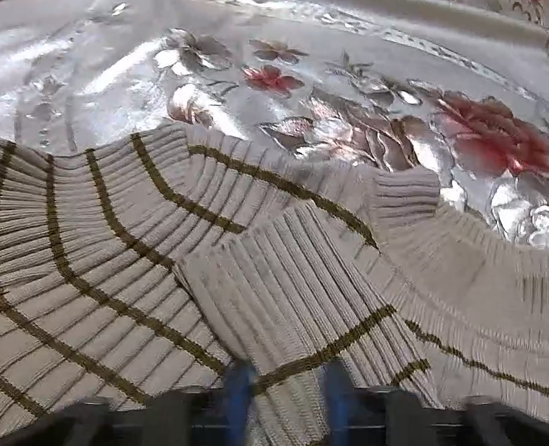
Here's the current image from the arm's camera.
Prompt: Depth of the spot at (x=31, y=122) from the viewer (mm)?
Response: Approx. 229 mm.

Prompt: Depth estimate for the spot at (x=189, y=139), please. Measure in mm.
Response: Approx. 222 mm.

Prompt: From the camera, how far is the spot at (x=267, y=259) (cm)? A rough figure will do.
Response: Approx. 18 cm.

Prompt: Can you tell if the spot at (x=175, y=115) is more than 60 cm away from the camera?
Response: No.

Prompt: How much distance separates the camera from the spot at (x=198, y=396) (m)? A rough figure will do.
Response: Approx. 0.09 m.

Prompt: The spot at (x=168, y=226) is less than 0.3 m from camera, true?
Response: Yes.

